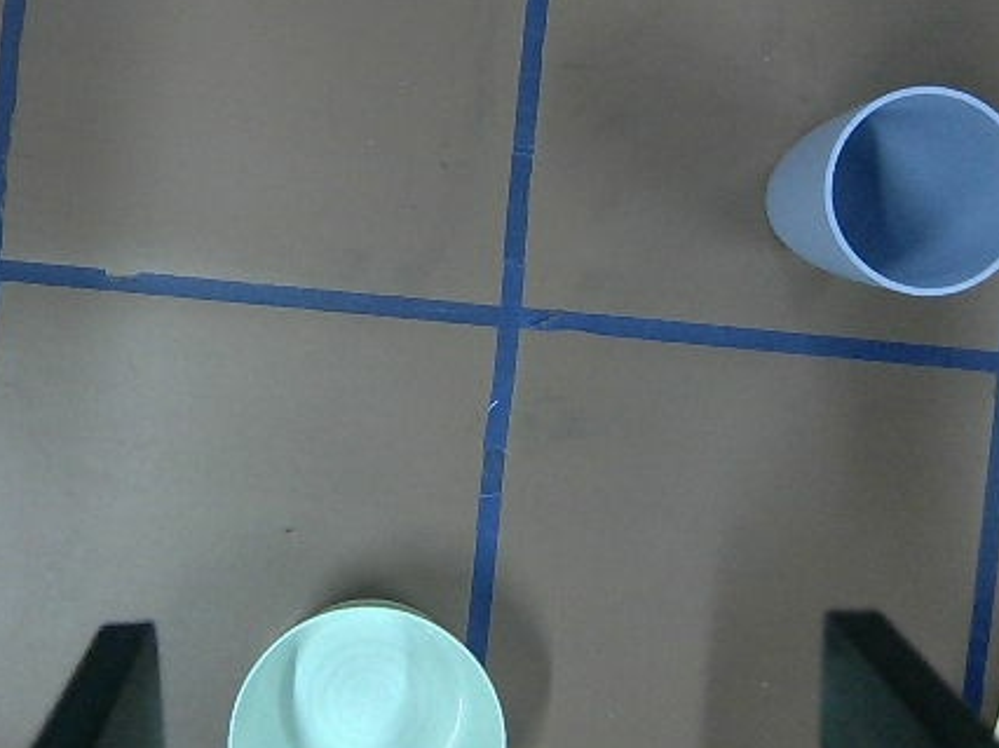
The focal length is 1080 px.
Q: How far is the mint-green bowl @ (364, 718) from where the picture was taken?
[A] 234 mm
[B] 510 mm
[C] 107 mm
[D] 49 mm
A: [B] 510 mm
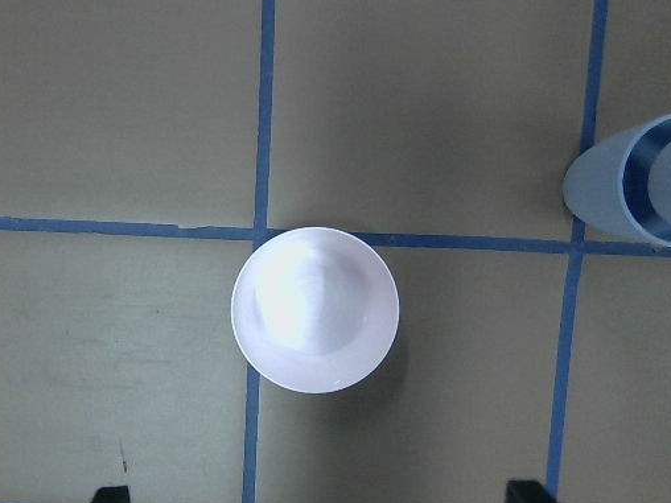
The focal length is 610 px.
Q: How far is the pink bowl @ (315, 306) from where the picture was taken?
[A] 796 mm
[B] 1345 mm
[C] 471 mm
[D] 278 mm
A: [C] 471 mm
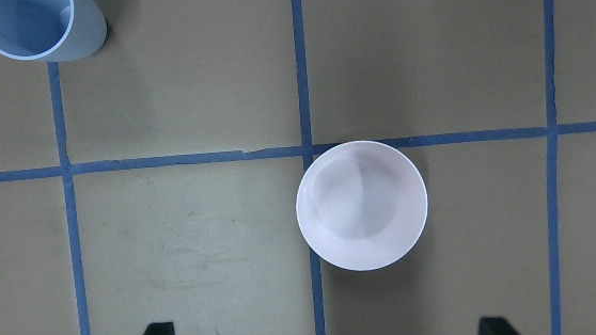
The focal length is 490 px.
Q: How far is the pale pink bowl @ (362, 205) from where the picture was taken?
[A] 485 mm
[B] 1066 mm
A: [A] 485 mm
